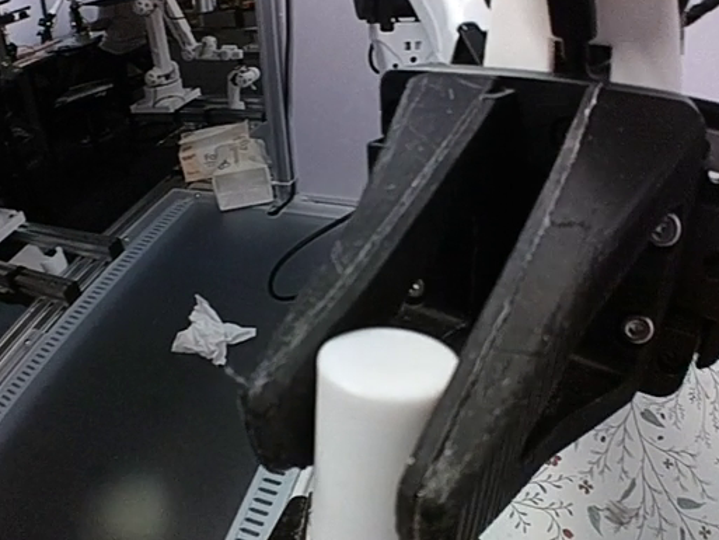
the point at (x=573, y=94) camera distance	3 in
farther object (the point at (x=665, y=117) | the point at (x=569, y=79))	the point at (x=569, y=79)
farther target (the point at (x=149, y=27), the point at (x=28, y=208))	the point at (x=28, y=208)
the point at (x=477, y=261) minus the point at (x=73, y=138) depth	-114 in
